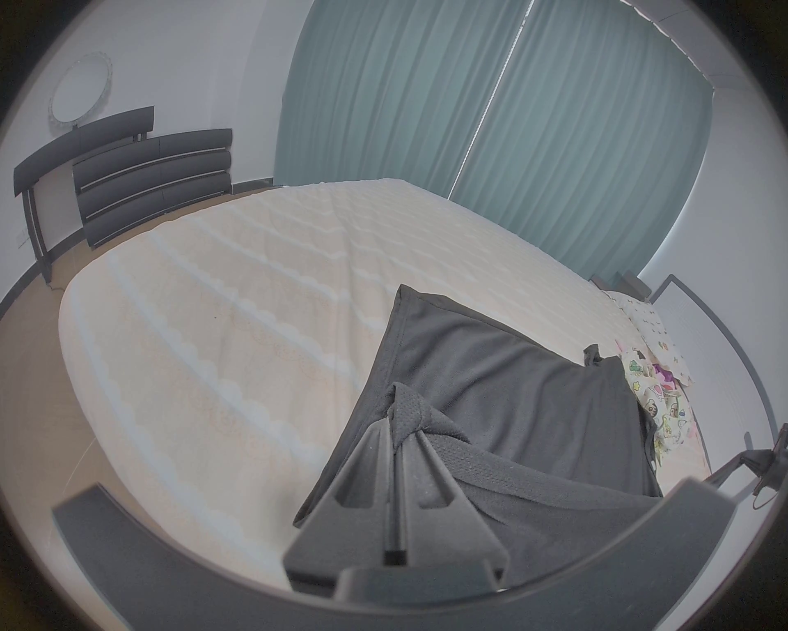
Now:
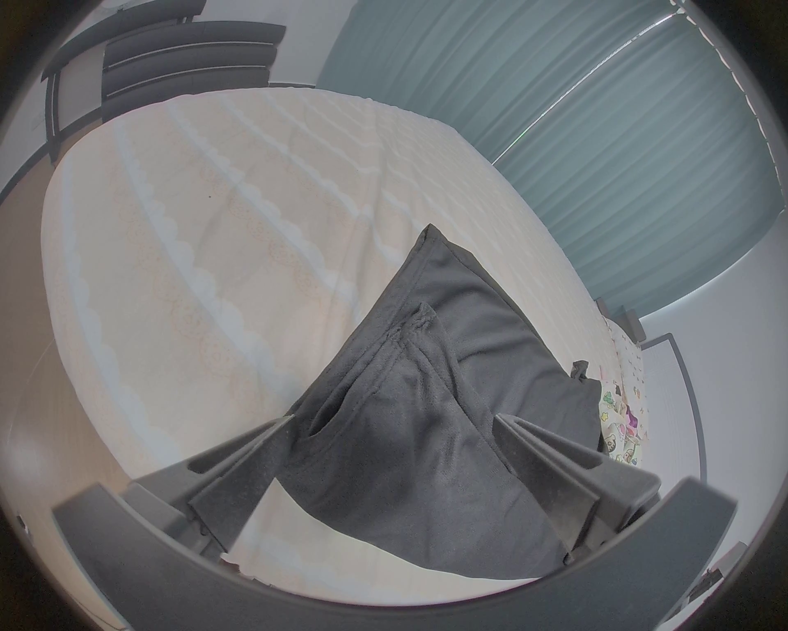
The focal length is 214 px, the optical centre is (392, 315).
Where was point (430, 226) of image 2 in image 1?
[401, 286]
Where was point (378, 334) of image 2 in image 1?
[379, 394]
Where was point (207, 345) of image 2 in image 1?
[245, 437]
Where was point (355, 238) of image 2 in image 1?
[340, 321]
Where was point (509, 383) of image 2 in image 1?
[516, 397]
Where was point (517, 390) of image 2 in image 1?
[527, 400]
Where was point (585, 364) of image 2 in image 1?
[595, 347]
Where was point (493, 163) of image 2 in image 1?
[448, 197]
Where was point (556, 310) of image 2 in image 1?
[548, 309]
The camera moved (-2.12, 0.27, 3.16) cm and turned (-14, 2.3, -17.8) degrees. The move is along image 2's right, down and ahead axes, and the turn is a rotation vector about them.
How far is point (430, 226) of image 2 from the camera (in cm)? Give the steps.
Same point in image 1: (401, 286)
Lens distortion: small
Corrected for the turn = (401, 286) rotated by (14, -2.3, 17.8) degrees = (410, 234)
Parallax in x = 410 - 430 = -20 px
Pixels from centre = 410 - 392 = 18 px
Depth = (focal length * move right - pixels from centre * move ahead) / parallax = (214 * (-2.12) - 18 * 3.16) / (-20) = (-453.68 - 56.88) / (-20) = -510.56 / (-20) = 25.5 cm
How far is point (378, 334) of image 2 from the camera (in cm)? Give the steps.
Same point in image 1: (379, 394)
Lens distortion: small
Corrected for the turn = (379, 394) rotated by (14, -2.3, 17.8) degrees = (357, 331)
Parallax in x = 357 - 378 = -21 px
Pixels from centre = 357 - 392 = -35 px
Depth = (focal length * move right - pixels from centre * move ahead) / parallax = (214 * (-2.12) - (-35) * 3.16) / (-21) = (-453.68 - (-110.6)) / (-21) = -343.08 / (-21) = 16.3 cm
